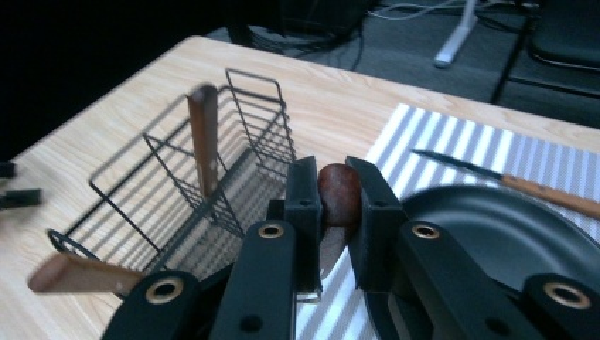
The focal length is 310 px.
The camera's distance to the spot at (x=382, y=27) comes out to 1.759 meters.
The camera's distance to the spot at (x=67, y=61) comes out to 1.183 meters.
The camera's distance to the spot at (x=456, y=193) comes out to 0.321 meters.
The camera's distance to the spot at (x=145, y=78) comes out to 0.597 meters.
